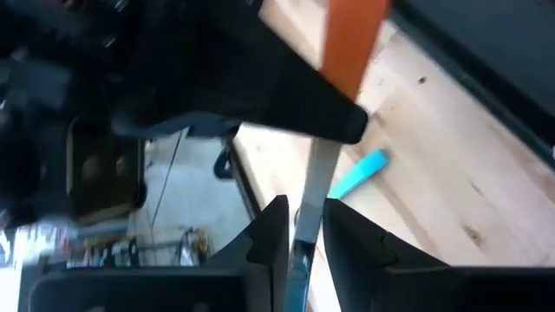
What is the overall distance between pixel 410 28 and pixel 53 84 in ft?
0.946

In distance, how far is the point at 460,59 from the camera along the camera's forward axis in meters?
0.237

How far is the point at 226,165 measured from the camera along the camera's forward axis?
60.1 centimetres

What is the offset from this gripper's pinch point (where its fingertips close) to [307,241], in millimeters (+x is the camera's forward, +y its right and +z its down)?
(-6, 0, 11)

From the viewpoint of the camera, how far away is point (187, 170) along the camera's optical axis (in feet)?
11.909

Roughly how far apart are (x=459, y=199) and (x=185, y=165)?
374.6 centimetres

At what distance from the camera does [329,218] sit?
89mm

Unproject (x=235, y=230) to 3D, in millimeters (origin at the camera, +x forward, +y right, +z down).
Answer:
(2608, -413, 670)

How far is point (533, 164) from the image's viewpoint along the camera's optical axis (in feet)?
0.675

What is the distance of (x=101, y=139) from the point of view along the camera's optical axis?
0.394ft

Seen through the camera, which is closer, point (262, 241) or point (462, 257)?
point (262, 241)

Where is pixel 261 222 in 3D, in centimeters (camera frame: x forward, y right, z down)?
(8.2, -0.5, 1.8)

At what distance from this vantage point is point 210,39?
95mm

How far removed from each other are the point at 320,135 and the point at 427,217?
0.224 meters

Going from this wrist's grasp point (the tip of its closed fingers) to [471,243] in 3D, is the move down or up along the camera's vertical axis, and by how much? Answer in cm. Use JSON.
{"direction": "down", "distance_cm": 5.4}

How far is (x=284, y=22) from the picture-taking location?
0.452 meters

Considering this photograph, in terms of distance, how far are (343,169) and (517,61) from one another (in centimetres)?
19.6

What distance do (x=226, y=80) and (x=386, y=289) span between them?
78 millimetres

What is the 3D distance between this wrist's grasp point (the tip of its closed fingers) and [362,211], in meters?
0.243

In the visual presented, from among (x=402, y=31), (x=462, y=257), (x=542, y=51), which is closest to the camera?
(x=542, y=51)

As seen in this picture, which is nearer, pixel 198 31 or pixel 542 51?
pixel 198 31

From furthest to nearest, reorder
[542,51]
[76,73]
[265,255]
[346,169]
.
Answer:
[346,169]
[542,51]
[76,73]
[265,255]

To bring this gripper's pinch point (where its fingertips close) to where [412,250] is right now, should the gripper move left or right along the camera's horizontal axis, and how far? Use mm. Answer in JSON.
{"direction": "right", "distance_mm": 21}

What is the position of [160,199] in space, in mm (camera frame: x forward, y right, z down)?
(4436, -1886, 648)

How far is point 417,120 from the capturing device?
0.908ft

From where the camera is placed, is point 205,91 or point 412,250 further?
point 205,91

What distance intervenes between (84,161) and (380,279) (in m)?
0.116
